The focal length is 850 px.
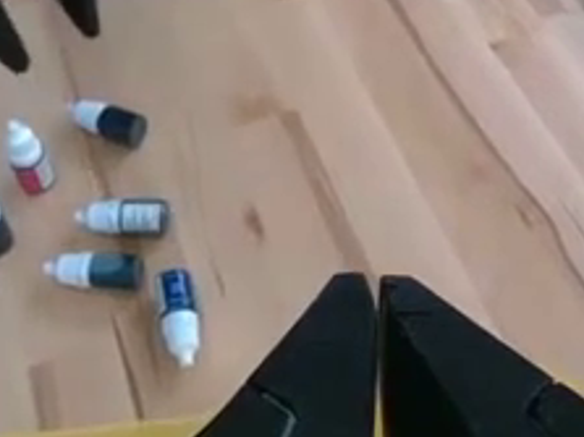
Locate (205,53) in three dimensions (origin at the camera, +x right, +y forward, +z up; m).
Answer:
(-0.054, 0.531, 0.104)

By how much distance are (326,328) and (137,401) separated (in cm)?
33.0

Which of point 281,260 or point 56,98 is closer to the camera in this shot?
point 281,260

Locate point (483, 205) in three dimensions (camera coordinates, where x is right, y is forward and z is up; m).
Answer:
(0.104, 0.461, 0.007)

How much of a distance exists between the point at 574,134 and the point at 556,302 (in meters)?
0.113

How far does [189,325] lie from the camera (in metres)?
0.407

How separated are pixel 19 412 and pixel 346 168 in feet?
0.691

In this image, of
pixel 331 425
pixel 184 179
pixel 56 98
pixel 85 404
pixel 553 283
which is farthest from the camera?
pixel 56 98

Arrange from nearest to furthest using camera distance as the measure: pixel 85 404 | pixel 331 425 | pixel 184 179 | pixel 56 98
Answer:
1. pixel 331 425
2. pixel 85 404
3. pixel 184 179
4. pixel 56 98

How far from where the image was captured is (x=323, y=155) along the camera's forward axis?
484mm

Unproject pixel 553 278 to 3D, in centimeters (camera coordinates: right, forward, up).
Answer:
(13.4, 43.4, -3.0)

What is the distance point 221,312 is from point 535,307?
0.513 feet

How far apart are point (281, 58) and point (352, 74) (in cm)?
4.6

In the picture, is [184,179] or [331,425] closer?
[331,425]

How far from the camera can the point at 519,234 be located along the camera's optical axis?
0.450m

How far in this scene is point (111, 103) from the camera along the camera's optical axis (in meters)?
0.509

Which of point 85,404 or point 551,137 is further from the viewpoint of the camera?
point 551,137

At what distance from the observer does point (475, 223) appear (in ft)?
1.490

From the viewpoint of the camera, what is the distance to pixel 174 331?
40.5cm

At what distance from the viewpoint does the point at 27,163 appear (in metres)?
0.453

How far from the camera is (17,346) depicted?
1.378 ft

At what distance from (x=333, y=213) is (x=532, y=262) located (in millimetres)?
107

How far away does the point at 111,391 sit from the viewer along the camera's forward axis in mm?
406
